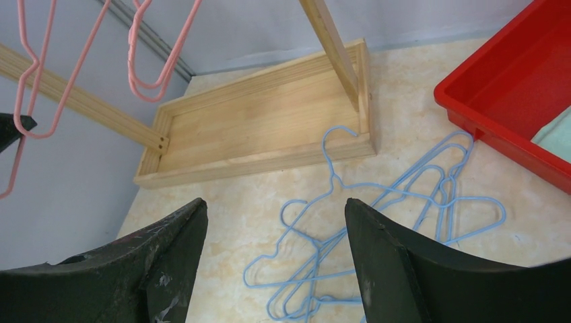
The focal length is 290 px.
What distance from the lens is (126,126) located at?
0.678 m

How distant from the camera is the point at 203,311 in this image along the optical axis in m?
0.519

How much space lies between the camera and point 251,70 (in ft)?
2.541

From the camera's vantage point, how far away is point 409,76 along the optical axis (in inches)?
21.20

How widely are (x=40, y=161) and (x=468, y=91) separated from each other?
0.841 m

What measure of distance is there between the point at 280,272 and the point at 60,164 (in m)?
0.563

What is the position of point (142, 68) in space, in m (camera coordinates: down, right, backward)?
(-0.268, -0.402, -0.812)

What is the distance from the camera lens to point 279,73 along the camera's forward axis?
65.1 centimetres

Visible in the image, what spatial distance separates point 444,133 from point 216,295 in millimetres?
476

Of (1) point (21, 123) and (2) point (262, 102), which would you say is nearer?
(1) point (21, 123)

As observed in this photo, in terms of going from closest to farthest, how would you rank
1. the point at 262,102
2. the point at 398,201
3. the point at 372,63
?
1. the point at 398,201
2. the point at 372,63
3. the point at 262,102

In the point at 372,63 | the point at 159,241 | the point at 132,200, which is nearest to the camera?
the point at 159,241

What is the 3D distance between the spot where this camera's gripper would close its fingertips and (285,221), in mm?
384

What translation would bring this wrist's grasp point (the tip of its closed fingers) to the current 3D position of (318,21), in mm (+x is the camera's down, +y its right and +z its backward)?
(-201, 45, -221)

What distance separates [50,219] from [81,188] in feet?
0.286

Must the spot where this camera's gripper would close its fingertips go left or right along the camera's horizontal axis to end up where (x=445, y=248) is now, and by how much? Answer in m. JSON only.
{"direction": "right", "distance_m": 0.051}

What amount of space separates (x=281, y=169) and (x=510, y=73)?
411 millimetres

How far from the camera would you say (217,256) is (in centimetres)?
55.9

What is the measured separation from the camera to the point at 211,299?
522 millimetres

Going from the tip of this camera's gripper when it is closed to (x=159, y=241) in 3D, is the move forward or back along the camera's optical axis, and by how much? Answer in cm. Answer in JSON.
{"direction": "back", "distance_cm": 5.8}

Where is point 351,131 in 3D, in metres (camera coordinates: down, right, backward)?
(-0.052, 0.106, -0.474)

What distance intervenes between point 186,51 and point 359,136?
2.044ft

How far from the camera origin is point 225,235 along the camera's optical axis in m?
0.569

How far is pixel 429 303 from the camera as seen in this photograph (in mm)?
68

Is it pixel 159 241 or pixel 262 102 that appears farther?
pixel 262 102

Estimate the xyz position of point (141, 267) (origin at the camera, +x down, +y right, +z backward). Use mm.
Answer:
(28, -39, -79)

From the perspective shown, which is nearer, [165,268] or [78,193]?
[165,268]
